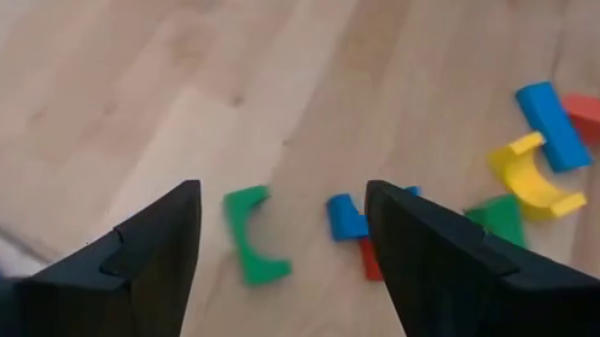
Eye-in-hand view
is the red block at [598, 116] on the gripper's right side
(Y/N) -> Y
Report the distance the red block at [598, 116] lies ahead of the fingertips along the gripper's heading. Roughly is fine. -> 0.21 meters
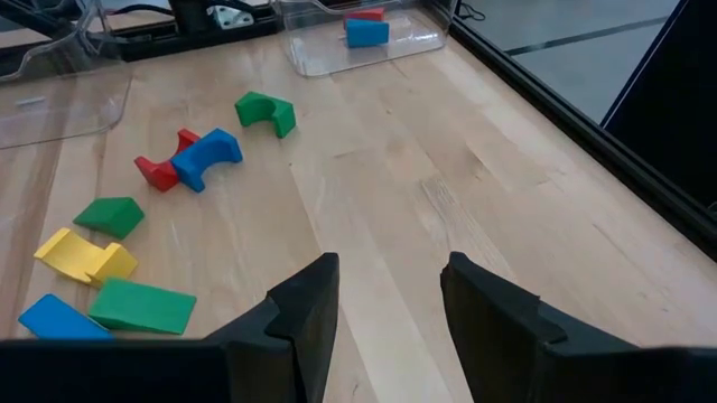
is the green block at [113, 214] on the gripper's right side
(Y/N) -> N
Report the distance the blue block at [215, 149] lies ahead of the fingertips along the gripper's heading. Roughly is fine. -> 0.27 meters
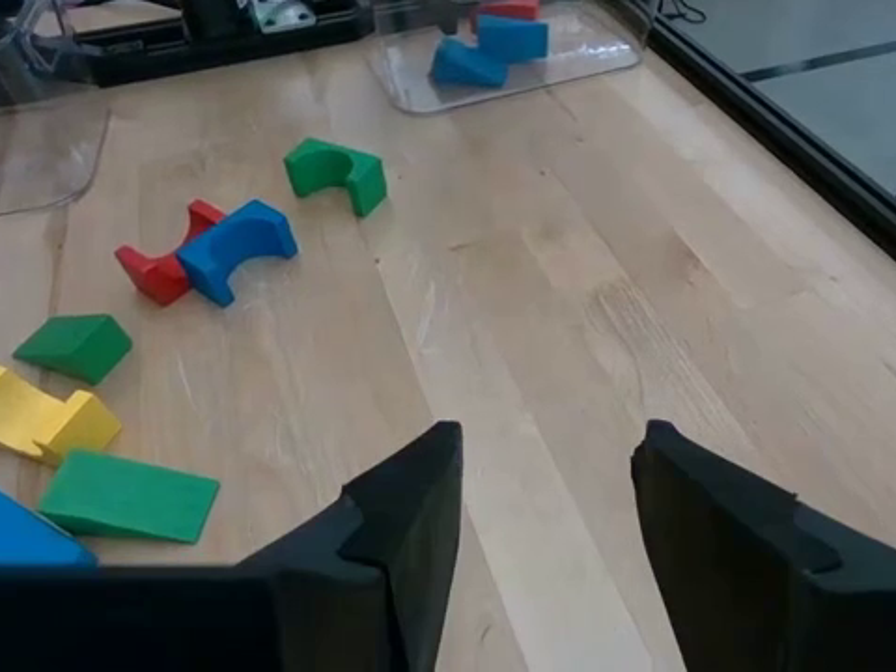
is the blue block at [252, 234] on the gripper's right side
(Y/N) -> N
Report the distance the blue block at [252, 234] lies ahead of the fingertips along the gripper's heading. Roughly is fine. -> 0.27 meters
